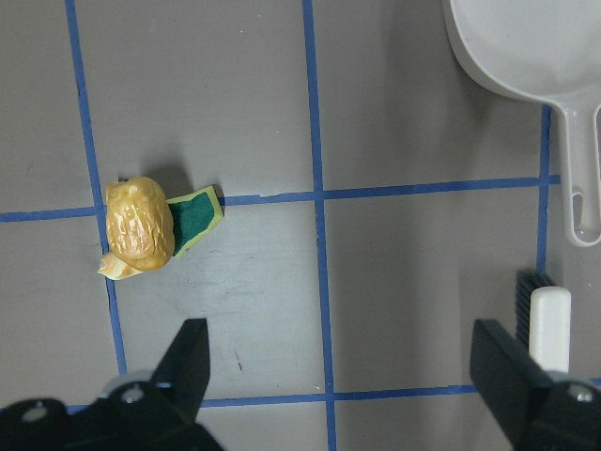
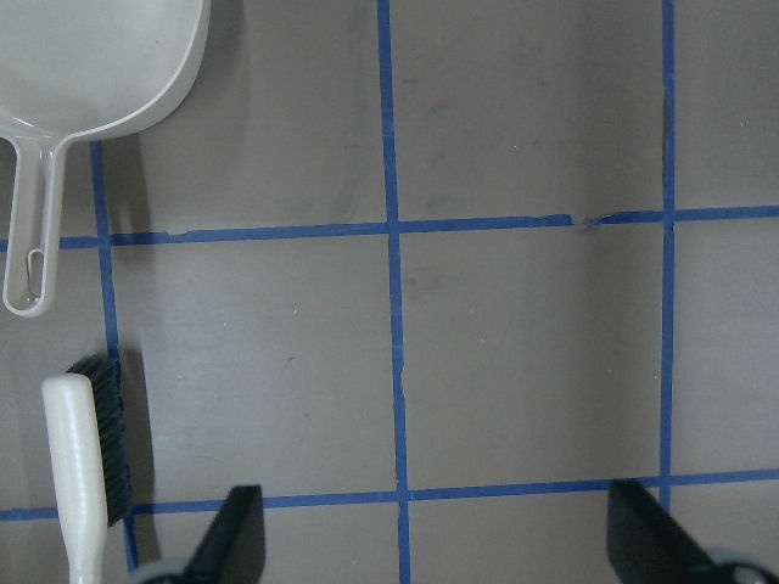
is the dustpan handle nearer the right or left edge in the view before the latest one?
Right
